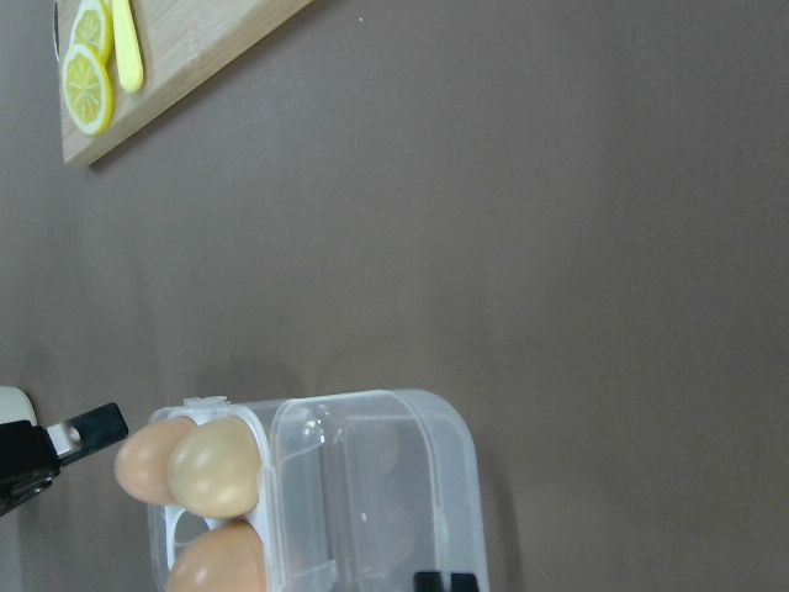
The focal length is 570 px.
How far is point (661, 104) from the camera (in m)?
0.175
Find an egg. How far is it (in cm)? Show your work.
Location: (143, 455)
Edges: (139, 499), (162, 421)
Size in pixels = sqrt((162 - 139)^2 + (499 - 421)^2) = 81 px
True size: about 3.6 cm
Distance from the camera = focal length * true size / size in pixels = 570 * 3.6 / 81 = 25.3 cm
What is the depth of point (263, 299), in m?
0.302
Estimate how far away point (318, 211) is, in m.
0.275
